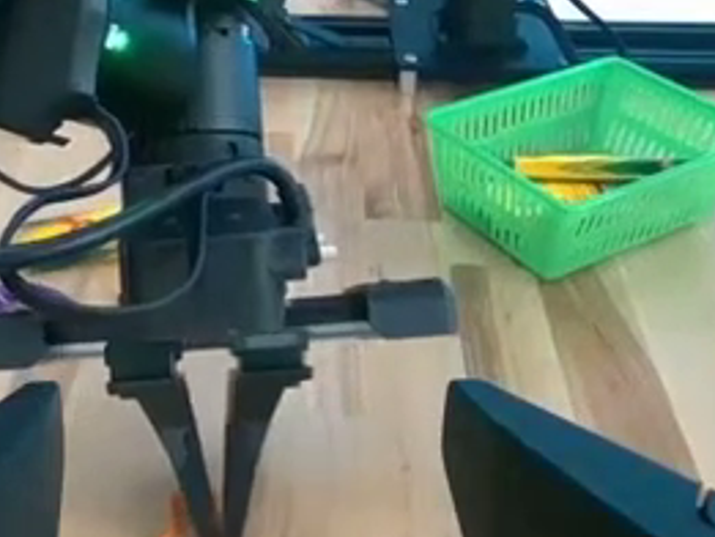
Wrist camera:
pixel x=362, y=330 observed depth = 14 in
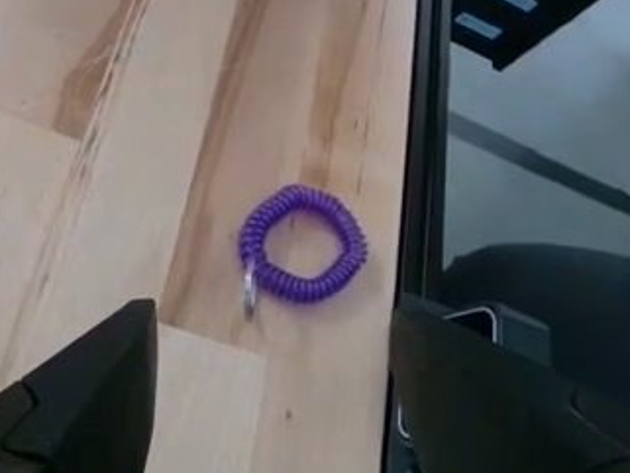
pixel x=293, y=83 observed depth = 11 in
